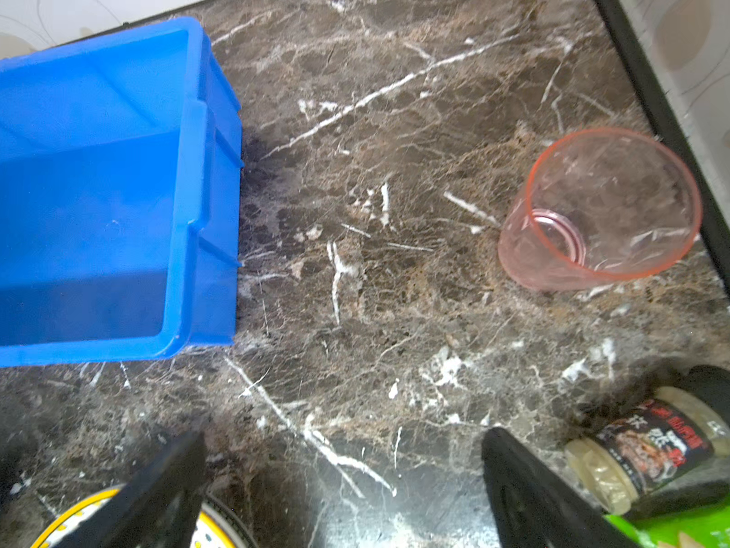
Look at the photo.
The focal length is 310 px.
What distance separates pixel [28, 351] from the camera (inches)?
7.1 in, roughly.

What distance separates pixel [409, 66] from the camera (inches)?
12.4 in, roughly.

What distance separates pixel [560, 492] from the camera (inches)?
2.8 in, roughly.

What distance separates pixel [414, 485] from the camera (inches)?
9.2 in, roughly.

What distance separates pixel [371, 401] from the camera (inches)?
9.8 in, roughly.

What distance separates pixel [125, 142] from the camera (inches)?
12.6 in, roughly.

